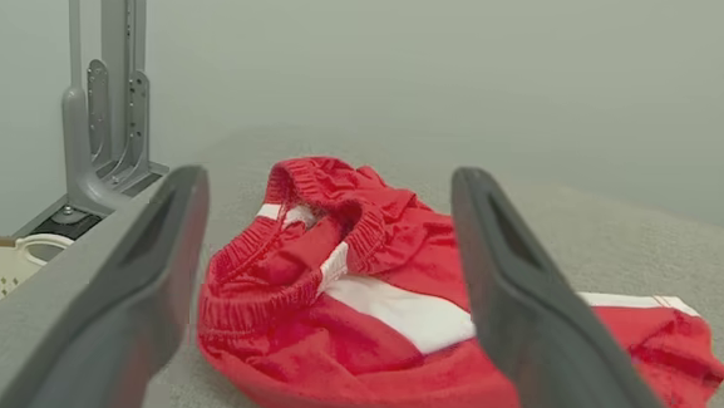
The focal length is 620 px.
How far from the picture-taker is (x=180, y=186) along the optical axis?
95 mm

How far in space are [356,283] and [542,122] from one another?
1.915ft

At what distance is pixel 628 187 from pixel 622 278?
471 millimetres

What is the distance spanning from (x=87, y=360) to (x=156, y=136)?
1.025m

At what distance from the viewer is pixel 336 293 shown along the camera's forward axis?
0.337 meters

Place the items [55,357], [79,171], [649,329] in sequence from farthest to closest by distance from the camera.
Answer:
1. [79,171]
2. [649,329]
3. [55,357]

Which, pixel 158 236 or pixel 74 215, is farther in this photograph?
pixel 74 215

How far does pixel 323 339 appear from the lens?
306 millimetres

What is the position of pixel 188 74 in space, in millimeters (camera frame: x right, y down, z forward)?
(-279, -209, 959)

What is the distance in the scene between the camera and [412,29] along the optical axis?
0.837m

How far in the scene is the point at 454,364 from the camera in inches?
11.88

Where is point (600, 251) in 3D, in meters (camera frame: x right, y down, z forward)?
(0.170, 0.033, 0.458)

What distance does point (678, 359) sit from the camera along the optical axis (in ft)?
1.135

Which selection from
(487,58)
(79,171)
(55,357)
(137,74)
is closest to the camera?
(55,357)

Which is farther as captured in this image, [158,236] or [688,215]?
[688,215]

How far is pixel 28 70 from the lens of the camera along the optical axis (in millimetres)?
748

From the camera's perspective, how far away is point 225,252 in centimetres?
36.1

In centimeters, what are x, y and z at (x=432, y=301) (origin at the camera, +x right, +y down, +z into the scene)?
(3.6, 5.0, 32.8)

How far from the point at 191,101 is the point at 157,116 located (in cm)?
7.7

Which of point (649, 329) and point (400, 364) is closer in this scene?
point (400, 364)

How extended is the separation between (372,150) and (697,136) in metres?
0.475

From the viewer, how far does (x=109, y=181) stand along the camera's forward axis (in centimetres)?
100.8

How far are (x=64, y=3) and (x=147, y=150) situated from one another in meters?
0.318
